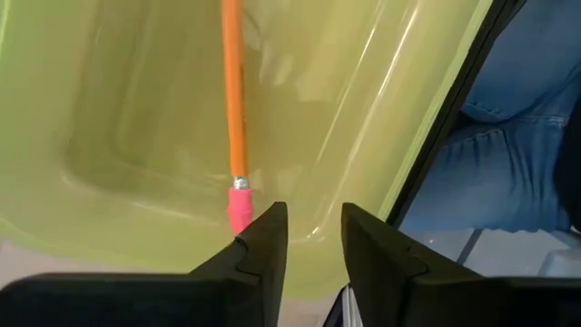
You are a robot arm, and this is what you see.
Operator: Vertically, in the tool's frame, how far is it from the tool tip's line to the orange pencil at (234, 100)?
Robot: 38 mm up.
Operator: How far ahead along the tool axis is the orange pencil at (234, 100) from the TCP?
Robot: 38 mm in the pointing direction.
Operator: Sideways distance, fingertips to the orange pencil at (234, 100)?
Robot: About 36 mm to the left.
